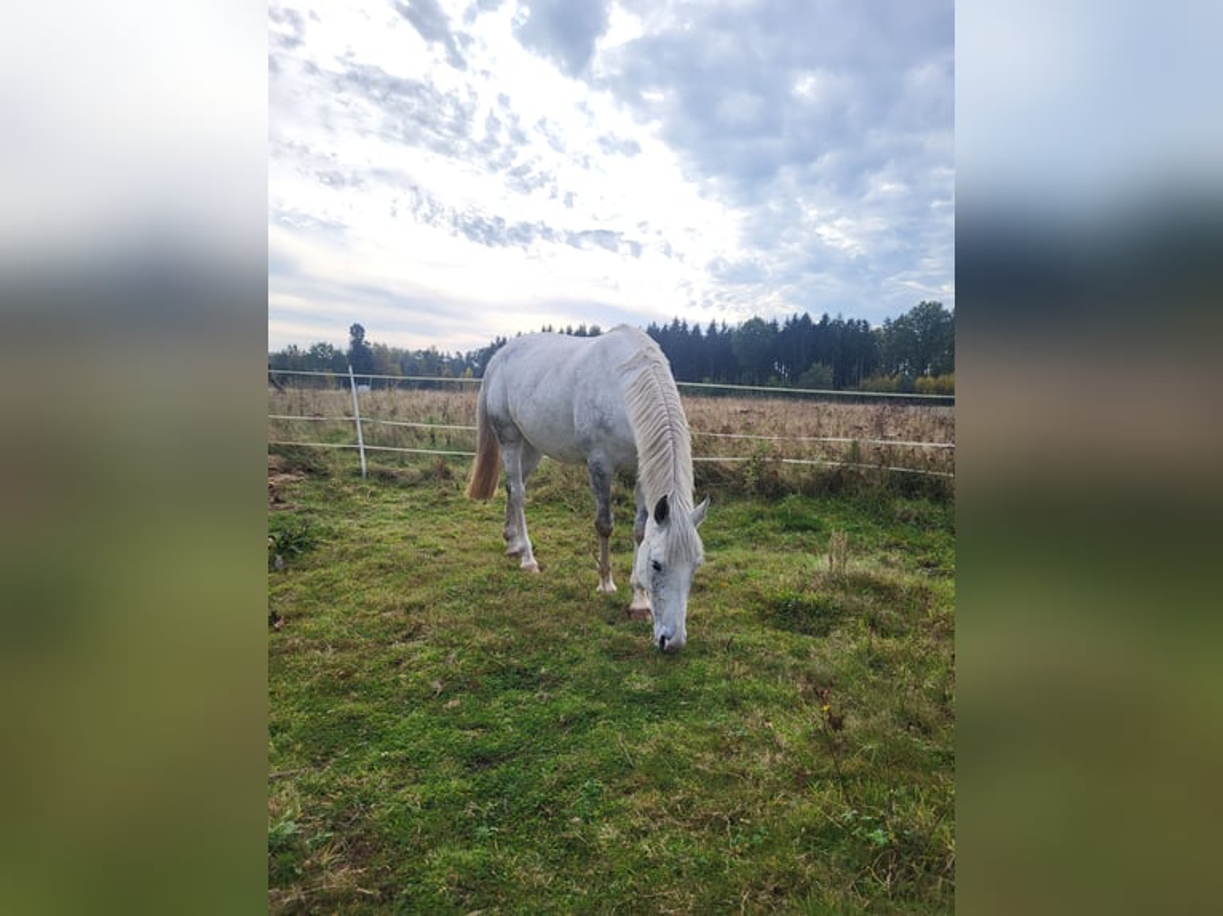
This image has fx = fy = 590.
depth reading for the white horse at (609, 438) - 10.3 feet
